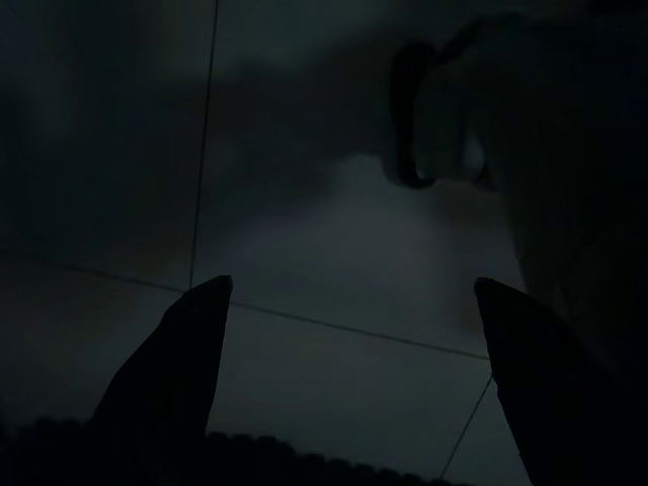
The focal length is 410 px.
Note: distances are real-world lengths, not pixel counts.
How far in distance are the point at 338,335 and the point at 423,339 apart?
0.127 m

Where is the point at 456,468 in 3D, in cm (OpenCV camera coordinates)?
(23.3, 40.0, 71.1)

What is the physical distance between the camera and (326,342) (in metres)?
0.578

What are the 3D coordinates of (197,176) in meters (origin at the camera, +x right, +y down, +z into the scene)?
(-0.149, -0.078, 0.475)

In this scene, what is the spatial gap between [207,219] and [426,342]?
1.172ft

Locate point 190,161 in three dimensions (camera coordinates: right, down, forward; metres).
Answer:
(-0.155, -0.095, 0.468)

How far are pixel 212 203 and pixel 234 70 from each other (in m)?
0.153

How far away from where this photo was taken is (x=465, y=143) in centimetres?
22.3

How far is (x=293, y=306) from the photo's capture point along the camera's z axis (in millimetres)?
557

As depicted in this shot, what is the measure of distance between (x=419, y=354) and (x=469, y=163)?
0.423m

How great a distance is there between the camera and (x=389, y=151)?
1.479 ft

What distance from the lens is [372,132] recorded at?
441mm

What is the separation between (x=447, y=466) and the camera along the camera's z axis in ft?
2.326

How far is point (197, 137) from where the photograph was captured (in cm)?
45.7

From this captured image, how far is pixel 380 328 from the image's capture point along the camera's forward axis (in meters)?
0.581

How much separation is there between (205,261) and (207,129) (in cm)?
16.8

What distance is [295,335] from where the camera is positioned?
0.570 m
